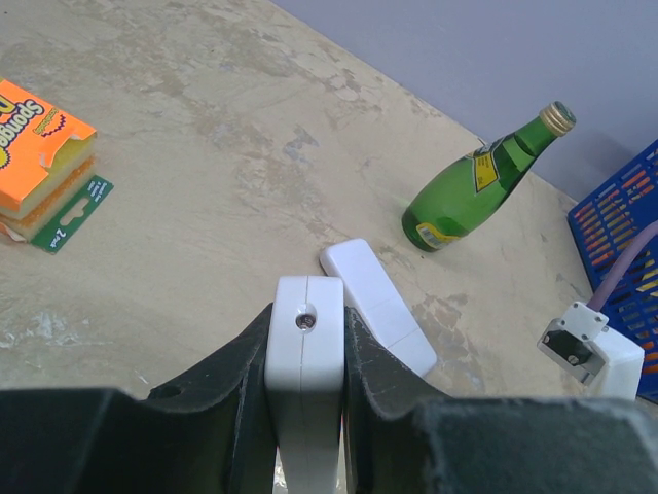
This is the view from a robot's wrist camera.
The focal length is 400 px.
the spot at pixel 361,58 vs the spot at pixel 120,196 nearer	spot at pixel 120,196
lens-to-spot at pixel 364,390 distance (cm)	7.5
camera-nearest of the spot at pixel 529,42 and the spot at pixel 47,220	spot at pixel 47,220
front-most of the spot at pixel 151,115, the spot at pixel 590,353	spot at pixel 590,353
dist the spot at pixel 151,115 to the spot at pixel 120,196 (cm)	9.3
